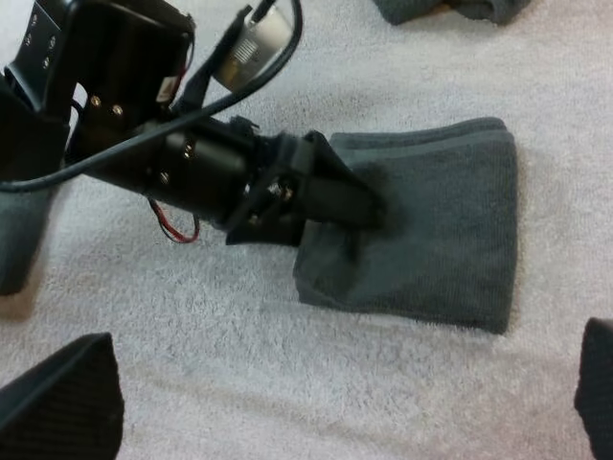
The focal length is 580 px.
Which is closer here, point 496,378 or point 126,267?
point 496,378

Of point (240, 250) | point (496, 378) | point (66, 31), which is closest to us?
point (66, 31)

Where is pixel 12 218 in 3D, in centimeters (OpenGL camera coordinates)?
(-26.3, 1.8, -51.6)

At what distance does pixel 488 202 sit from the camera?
40.5cm

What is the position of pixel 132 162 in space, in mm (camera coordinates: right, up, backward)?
(-100, 42, -324)

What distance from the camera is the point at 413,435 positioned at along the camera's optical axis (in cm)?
36.8

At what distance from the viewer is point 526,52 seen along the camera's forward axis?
446 millimetres

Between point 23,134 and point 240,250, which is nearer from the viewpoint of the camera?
point 23,134

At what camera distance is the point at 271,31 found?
30.4cm

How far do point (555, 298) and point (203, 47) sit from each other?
0.391m

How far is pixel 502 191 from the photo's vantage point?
40.4 centimetres

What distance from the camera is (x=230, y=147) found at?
1.114 ft

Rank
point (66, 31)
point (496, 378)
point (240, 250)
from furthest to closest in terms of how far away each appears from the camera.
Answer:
point (240, 250), point (496, 378), point (66, 31)

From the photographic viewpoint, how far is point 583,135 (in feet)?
1.334

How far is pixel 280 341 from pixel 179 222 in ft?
0.471

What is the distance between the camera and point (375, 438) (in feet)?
1.228

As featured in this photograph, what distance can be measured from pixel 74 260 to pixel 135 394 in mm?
143

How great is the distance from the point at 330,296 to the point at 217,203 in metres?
0.118

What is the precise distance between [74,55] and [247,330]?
22.9 centimetres

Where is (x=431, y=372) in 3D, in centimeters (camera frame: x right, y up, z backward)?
(7.6, -8.6, -37.8)

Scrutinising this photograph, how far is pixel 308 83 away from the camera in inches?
19.84

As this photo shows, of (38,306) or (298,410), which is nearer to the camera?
(298,410)

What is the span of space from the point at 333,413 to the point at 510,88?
26.9 centimetres
